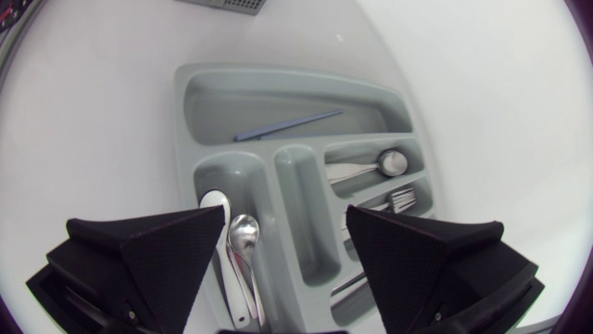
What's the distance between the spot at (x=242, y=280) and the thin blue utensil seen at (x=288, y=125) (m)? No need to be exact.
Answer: 0.17 m
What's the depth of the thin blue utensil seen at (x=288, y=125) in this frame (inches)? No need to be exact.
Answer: 9 in
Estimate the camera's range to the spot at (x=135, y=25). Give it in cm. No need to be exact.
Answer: 17 cm
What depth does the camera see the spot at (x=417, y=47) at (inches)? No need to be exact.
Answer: 19 in
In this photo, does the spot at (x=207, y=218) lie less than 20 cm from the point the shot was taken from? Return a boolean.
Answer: True
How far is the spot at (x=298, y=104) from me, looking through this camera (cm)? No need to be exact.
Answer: 26 cm
